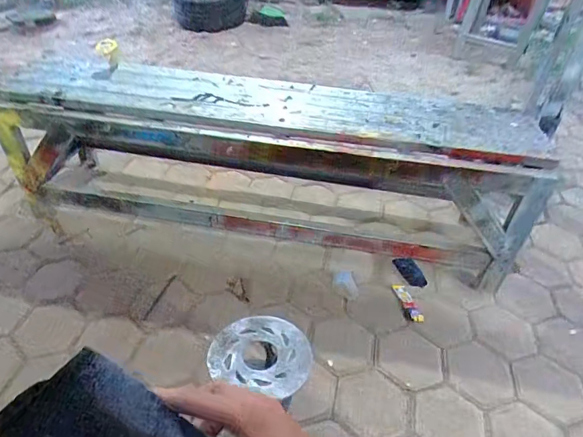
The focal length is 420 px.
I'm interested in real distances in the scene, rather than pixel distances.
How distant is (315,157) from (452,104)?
17.37 inches

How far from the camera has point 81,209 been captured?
62.86 inches

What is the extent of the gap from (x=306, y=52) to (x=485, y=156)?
1566mm

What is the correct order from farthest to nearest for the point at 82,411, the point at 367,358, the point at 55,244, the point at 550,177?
the point at 55,244
the point at 367,358
the point at 550,177
the point at 82,411

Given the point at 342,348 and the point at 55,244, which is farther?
the point at 55,244

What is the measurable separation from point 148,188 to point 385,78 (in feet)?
4.602

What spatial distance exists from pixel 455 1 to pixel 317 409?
1955mm

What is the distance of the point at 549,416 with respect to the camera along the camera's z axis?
1.130 metres

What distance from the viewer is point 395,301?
137.7 centimetres

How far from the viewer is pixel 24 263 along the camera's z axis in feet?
4.926

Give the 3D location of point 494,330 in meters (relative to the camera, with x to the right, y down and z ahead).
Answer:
(0.632, 0.350, 1.314)

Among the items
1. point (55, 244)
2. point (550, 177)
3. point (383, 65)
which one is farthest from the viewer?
point (383, 65)

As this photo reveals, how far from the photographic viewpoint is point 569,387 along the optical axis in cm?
118.5

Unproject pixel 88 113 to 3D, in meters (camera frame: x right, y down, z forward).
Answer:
(-0.659, -0.341, 1.337)

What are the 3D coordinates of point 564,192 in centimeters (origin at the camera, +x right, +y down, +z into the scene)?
(109.9, -10.7, 170.4)

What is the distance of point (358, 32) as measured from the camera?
2.027 metres

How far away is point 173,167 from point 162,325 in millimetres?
774

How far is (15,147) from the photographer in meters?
1.407

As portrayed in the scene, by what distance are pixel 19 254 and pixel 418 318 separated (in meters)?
1.436

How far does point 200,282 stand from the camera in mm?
1659

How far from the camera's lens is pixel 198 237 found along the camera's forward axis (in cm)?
167.2
